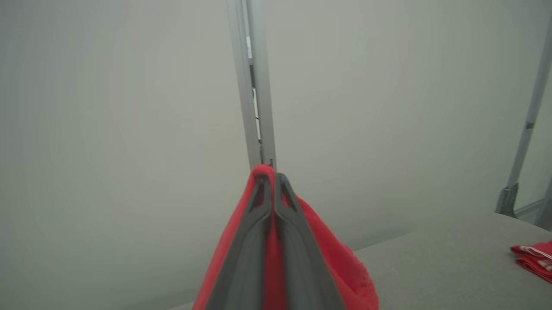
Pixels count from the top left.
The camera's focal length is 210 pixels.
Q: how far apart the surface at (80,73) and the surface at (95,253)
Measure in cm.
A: Best guess: 40.2 centimetres.
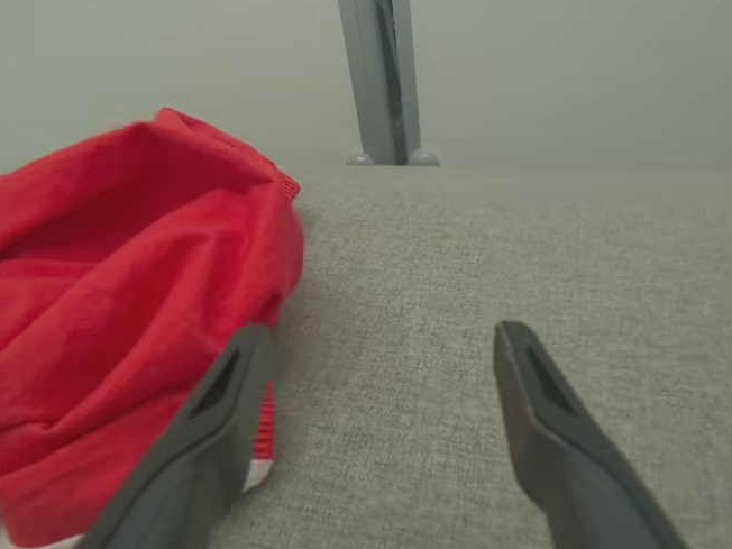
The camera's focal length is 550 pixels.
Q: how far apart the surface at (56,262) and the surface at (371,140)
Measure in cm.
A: Best guess: 50.9 centimetres.
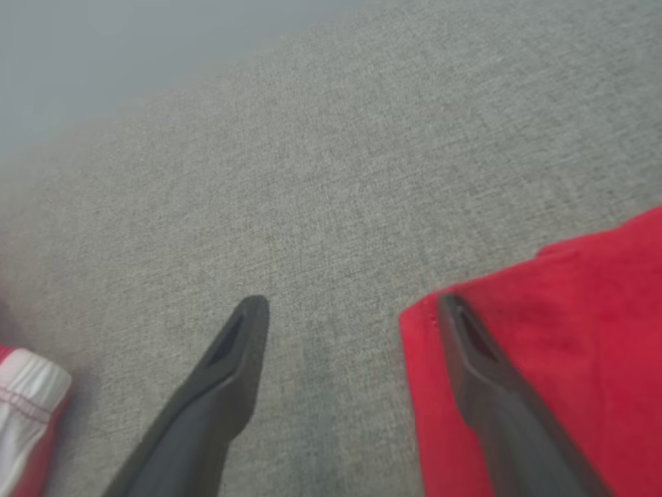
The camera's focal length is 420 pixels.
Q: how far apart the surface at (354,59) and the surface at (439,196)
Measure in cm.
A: Best guess: 11.0 centimetres.
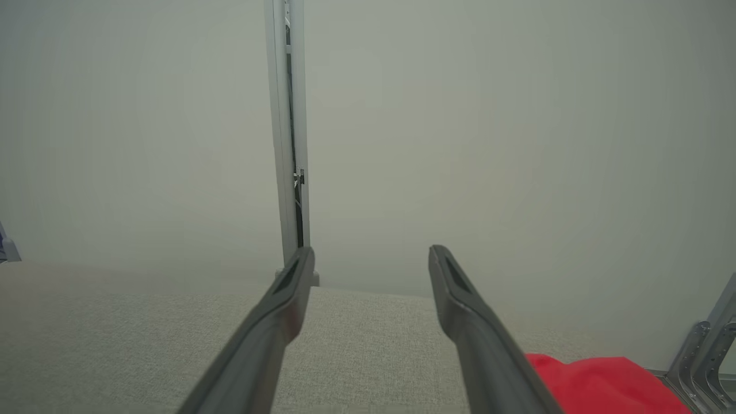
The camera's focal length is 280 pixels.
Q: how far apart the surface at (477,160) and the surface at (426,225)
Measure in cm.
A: Best guess: 17.1 centimetres.
